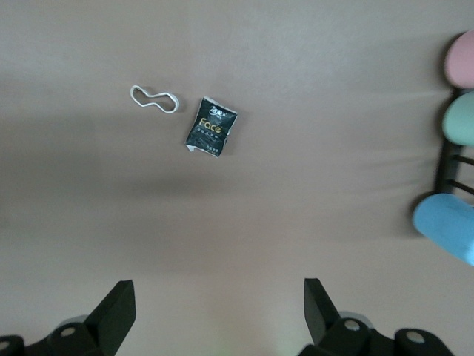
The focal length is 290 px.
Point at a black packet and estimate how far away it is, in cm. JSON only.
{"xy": [215, 120], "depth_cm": 40.2}
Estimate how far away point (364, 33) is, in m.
0.387
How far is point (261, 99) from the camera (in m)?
0.418
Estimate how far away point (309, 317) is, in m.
0.135
